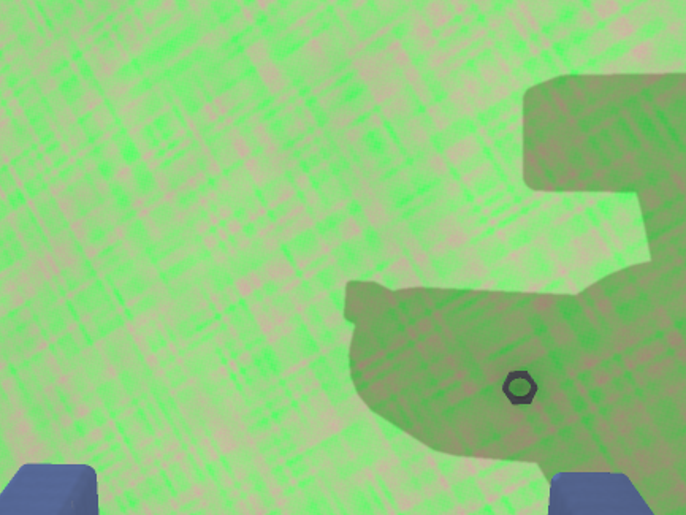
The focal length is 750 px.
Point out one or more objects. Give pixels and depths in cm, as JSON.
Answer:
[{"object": "nut", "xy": [510, 395], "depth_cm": 24.2}]

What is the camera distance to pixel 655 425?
24.0 cm

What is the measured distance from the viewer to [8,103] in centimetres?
27.6

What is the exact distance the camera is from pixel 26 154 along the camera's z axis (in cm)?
27.6

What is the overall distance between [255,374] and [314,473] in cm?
3.9

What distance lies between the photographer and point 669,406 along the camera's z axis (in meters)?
0.239

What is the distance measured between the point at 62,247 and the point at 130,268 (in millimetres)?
28

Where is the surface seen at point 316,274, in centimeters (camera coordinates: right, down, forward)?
(-0.9, 0.6, 25.7)

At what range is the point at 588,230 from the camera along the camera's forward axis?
0.240m

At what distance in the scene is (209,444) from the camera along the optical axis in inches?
10.56

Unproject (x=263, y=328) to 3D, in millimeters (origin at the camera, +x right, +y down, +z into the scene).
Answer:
(-28, 25, 262)

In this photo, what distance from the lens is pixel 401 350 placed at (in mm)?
253

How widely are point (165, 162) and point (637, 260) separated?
16.1 centimetres

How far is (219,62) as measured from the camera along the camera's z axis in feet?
0.851
